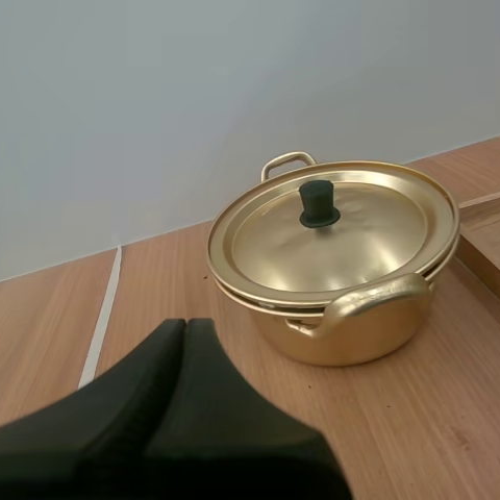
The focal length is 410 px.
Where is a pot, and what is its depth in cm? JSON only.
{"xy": [333, 250], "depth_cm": 25.7}
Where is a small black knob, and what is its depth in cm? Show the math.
Pixel: (317, 193)
Edge pixels: (318, 180), (320, 227)
Size in the image = √((320 - 318)² + (227 - 180)²) = 47 px
Actual size ≈ 3.2 cm
Depth = focal length · actual size / size in the image = 410 · 3.2 / 47 = 27.9 cm
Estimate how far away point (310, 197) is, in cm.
27.1
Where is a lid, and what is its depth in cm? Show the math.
Pixel: (322, 229)
Edge pixels: (211, 269), (448, 193)
Size in the image = √((448 - 211)² + (269 - 193)²) = 249 px
Actual size ≈ 17.2 cm
Depth = focal length · actual size / size in the image = 410 · 17.2 / 249 = 28.3 cm
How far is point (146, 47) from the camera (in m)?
0.399
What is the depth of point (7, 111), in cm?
41.8
